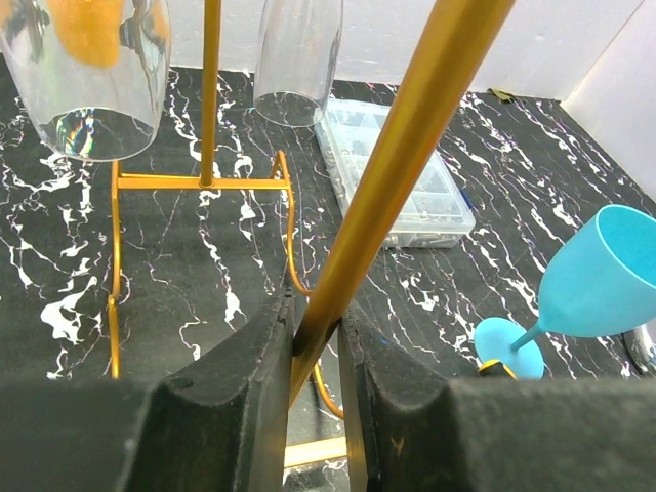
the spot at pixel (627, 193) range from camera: 72.0 centimeters
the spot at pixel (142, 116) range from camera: 20.8 centimeters
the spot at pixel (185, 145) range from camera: 47.6 centimeters
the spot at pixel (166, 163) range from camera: 45.1 centimeters
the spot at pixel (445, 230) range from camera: 46.2 centimeters
